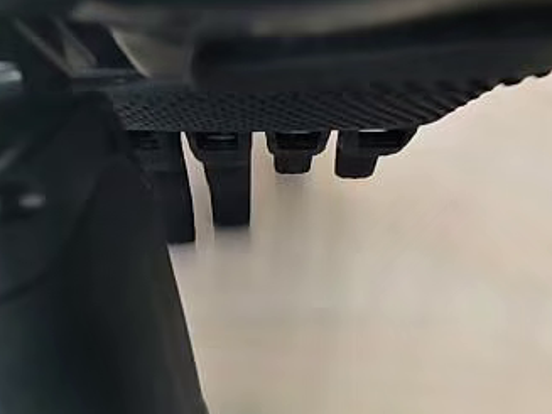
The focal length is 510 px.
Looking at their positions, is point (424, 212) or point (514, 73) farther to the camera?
point (424, 212)

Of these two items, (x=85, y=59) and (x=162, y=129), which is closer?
(x=85, y=59)

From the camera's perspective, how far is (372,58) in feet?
0.186

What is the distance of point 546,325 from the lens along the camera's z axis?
0.911 ft

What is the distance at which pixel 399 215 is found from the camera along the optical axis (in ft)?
0.824

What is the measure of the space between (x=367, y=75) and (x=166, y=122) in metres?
0.036

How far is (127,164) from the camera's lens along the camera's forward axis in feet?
0.203

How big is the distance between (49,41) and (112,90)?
11mm

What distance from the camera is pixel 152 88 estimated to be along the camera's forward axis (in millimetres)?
66

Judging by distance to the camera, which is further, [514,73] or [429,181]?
[429,181]

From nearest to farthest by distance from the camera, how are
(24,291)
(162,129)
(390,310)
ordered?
(24,291) → (162,129) → (390,310)

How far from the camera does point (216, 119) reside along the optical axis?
8.1 centimetres

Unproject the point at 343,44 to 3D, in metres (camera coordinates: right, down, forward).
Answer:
(0.007, -0.016, 0.055)

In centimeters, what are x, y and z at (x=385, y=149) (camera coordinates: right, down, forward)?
(3.0, -1.5, 14.4)

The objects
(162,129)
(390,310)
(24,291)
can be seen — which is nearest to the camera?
(24,291)

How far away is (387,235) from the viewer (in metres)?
0.249

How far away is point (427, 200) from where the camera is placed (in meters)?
0.256

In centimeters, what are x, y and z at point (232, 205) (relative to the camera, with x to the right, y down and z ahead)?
(-1.8, 0.0, 21.1)

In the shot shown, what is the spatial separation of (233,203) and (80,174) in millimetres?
159

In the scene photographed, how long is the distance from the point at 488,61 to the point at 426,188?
7.99 inches

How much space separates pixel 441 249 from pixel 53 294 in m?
0.233

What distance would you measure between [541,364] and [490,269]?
6.8cm

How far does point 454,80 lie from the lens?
63 millimetres
